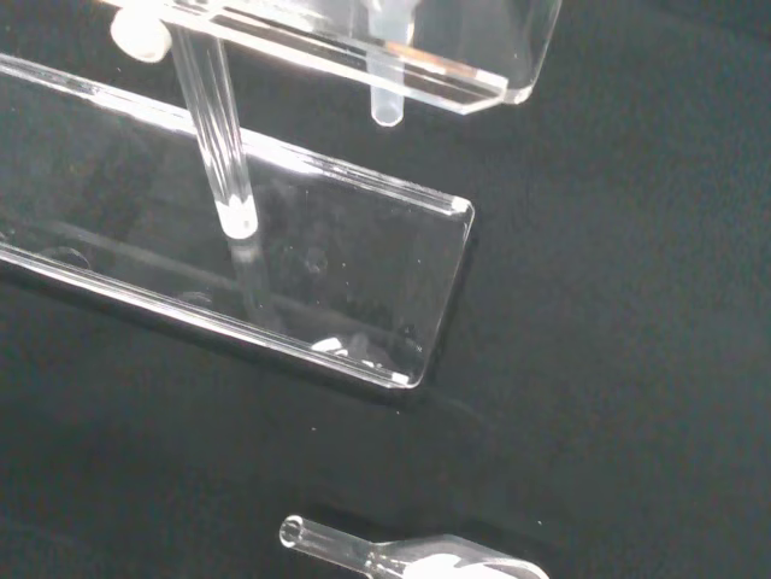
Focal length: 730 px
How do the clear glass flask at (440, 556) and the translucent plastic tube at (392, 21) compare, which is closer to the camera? translucent plastic tube
